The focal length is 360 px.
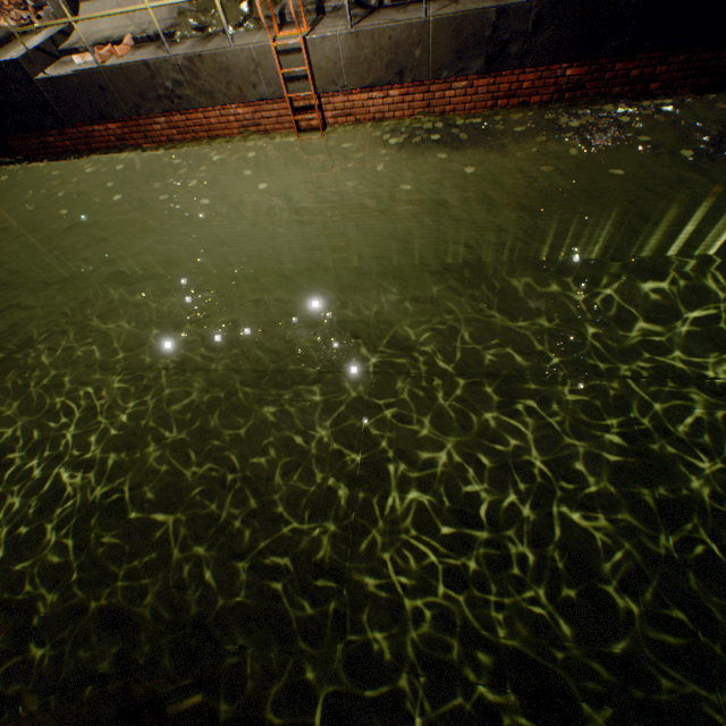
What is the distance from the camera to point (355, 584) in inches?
232

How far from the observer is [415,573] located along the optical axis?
600 centimetres

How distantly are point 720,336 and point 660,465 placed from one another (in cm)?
311

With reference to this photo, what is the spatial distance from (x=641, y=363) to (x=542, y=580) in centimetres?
454

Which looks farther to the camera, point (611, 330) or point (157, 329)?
point (157, 329)

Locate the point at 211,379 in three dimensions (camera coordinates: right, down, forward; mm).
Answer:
(-3579, 389, 8578)

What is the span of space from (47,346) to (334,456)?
8670mm

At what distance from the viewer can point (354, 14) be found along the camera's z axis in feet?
17.4

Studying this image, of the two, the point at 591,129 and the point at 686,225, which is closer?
the point at 591,129

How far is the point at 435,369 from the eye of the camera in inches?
305

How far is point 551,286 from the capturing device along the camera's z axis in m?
7.86

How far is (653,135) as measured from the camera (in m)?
5.65

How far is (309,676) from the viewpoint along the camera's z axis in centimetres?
527

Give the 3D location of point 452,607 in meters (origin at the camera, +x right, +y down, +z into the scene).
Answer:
(1.39, 3.81, 5.66)

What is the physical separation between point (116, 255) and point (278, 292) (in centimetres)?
424

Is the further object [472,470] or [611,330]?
[611,330]

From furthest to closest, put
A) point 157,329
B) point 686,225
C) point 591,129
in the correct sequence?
point 157,329 → point 686,225 → point 591,129

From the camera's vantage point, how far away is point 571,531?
6.03 metres

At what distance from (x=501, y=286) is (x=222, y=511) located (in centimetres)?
745

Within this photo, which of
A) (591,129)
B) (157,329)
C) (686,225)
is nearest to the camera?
(591,129)

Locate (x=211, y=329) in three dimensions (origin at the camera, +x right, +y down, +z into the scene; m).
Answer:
(-3.79, -0.84, 9.09)

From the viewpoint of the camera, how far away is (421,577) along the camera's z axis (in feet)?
19.6

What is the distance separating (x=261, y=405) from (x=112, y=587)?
13.4 feet
